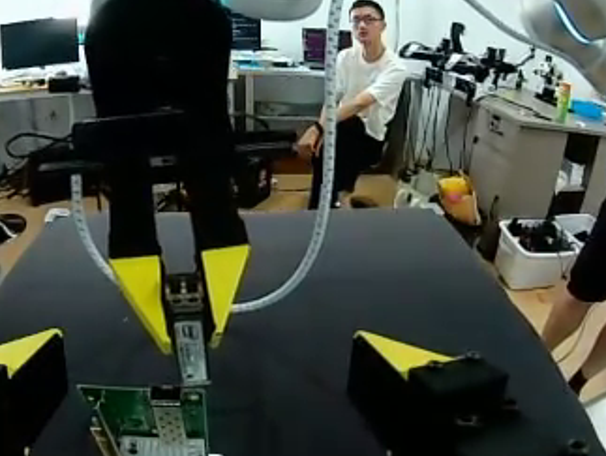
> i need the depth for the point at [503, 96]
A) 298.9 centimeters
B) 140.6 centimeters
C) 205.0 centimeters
C)
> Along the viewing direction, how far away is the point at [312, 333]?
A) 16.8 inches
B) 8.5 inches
A)
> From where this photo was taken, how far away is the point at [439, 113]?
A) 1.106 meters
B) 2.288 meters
B)
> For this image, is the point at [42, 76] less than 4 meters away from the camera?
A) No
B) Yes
B)
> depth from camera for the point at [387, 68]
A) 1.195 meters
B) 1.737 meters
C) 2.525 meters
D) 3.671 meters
B)
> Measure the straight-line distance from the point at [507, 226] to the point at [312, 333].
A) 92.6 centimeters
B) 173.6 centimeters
B)
